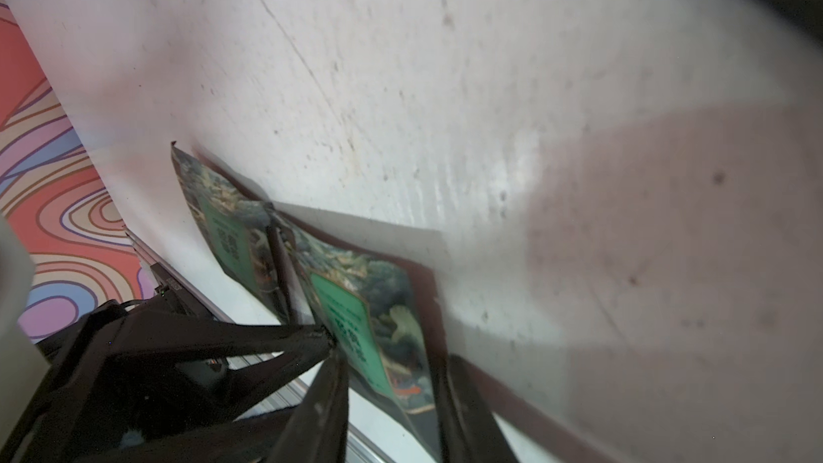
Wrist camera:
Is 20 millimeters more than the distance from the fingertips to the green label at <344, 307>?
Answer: No.
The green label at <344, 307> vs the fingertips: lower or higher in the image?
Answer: Higher.
